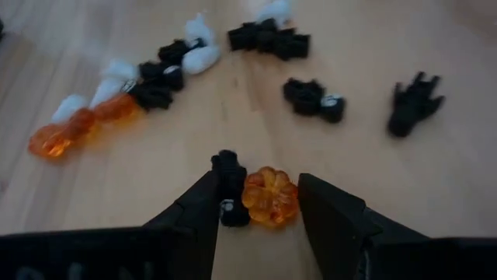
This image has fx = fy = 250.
does the tool need to go right to center on the white ghost at pixel (74, 102)
Write 1 for yes and 0 for no.
0

In the robot's wrist image, does the tool tip move up or down to aim at the white ghost at pixel (74, 102)? Answer in a sentence.
Head up to aim at the white ghost at pixel (74, 102).

